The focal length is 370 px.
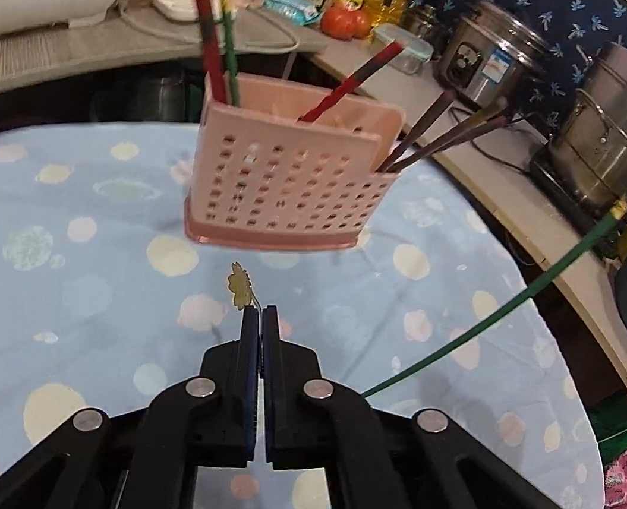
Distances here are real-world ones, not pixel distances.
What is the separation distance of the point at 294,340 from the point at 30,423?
221 mm

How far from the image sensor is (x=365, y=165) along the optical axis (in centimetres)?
29.9

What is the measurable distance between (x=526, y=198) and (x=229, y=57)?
0.580 metres

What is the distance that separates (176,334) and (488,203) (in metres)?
0.492

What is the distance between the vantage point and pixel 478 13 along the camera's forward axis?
0.656 meters

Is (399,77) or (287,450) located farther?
(399,77)

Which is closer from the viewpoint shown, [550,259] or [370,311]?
[370,311]

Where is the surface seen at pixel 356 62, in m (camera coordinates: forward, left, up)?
(0.701, -0.104, 0.405)

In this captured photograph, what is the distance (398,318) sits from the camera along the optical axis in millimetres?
358

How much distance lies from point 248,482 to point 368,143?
0.269 m

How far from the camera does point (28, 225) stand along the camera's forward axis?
26.2cm

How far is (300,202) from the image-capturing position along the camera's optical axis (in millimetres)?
317

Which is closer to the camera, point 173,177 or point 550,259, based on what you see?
point 173,177

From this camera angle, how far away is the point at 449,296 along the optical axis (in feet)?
1.324

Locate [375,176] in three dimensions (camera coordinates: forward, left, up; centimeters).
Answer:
(31.7, -5.6, 6.8)

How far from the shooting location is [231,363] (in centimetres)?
9.1

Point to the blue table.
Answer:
[70, 287]

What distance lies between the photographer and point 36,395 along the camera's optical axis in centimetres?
19.0
